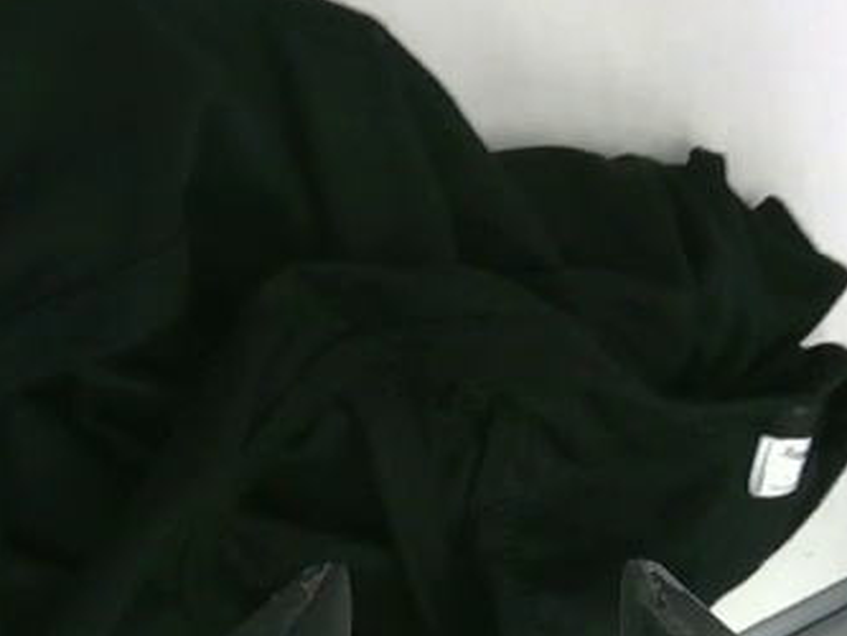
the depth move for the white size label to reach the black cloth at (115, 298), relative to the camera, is closer
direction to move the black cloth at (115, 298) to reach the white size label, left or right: right
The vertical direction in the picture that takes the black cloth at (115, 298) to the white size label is down.
